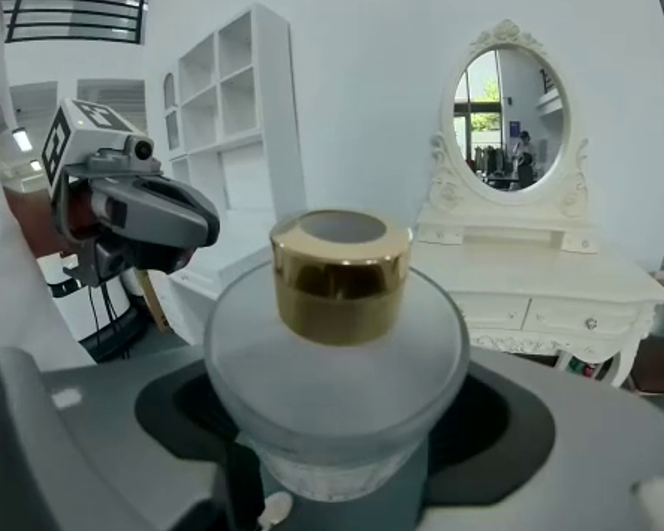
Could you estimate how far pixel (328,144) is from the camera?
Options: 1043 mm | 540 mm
1043 mm
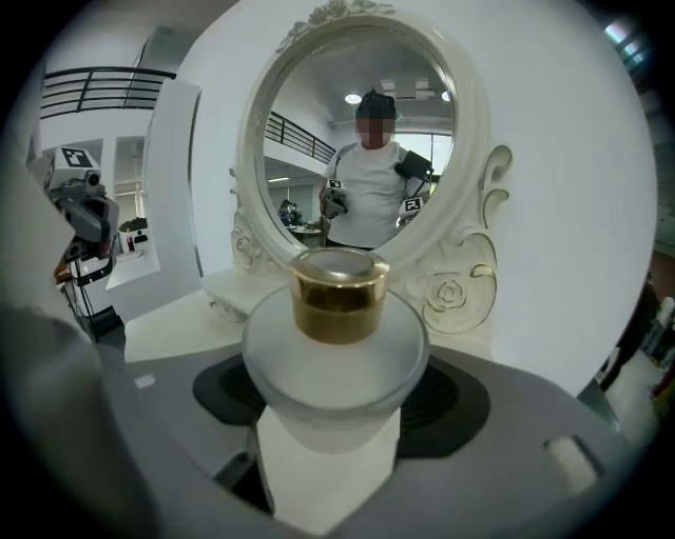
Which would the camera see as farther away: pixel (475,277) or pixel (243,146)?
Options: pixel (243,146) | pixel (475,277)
pixel (243,146)
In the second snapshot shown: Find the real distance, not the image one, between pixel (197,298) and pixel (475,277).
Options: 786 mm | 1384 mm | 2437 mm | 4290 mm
786 mm
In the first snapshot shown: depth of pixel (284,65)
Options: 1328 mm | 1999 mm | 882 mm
882 mm
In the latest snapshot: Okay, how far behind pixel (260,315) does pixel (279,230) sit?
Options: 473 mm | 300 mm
300 mm
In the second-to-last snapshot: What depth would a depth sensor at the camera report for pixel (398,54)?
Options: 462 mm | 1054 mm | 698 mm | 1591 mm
698 mm
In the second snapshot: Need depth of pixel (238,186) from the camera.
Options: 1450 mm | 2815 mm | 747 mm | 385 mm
385 mm
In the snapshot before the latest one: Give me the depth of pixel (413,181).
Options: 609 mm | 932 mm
932 mm
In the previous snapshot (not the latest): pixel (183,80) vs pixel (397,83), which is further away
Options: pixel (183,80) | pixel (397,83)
pixel (183,80)
